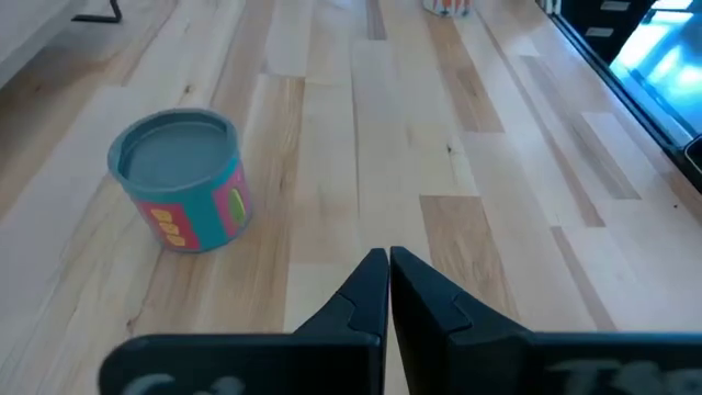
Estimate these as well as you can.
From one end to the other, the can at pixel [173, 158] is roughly 8 cm.
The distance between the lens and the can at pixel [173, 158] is 18 cm.
